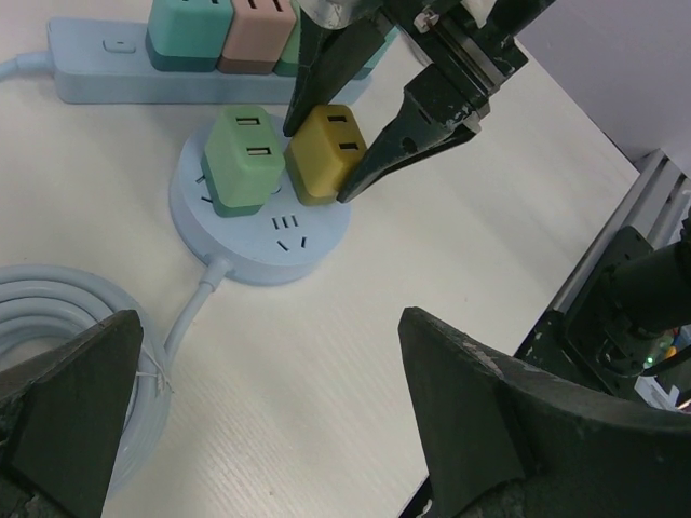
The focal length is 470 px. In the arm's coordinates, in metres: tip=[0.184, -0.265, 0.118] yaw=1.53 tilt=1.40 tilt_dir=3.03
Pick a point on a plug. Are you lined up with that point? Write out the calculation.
Plug: pixel (241, 157)
Spot straight below the gripper: (194, 393)
Offset right in the picture ≈ -0.002 m
Offset up in the picture ≈ 0.093 m
Picture right, in the arm's axes = (cos(yaw), sin(yaw)) = (cos(1.53), sin(1.53)) = (0.041, 0.999)
Picture up, in the arm's axes = (-sin(yaw), cos(yaw)) = (-0.999, 0.041)
Move = offset right × picture right + offset up × picture up = -0.002 × (0.041, 0.999) + 0.093 × (-0.999, 0.041) = (-0.093, 0.002) m
New position = tip + move = (0.184, -0.265) + (-0.093, 0.002) = (0.091, -0.263) m
Distance to move = √((-0.093)² + 0.002²) = 0.093 m
Lined up (within 0.02 m)? 0.093 ≥ 0.02, so no
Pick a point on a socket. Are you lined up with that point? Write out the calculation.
Socket: pixel (276, 242)
Spot straight below the gripper: (194, 393)
Offset right in the picture ≈ 0.034 m
Offset up in the picture ≈ 0.079 m
Picture right, in the arm's axes = (cos(yaw), sin(yaw)) = (cos(1.53), sin(1.53)) = (0.041, 0.999)
Picture up, in the arm's axes = (-sin(yaw), cos(yaw)) = (-0.999, 0.041)
Move = offset right × picture right + offset up × picture up = 0.034 × (0.041, 0.999) + 0.079 × (-0.999, 0.041) = (-0.078, 0.037) m
New position = tip + move = (0.184, -0.265) + (-0.078, 0.037) = (0.106, -0.228) m
Distance to move = √((-0.078)² + 0.037²) = 0.086 m
Lined up (within 0.02 m)? 0.086 ≥ 0.02, so no
